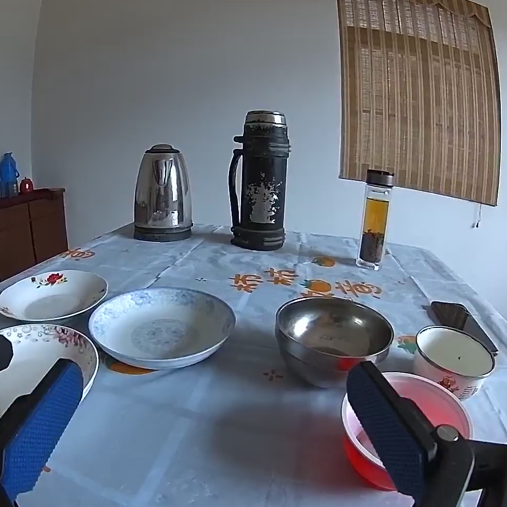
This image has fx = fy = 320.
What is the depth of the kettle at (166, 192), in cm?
85.5
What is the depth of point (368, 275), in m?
0.621
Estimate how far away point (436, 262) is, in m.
0.725
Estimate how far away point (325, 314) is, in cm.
36.5
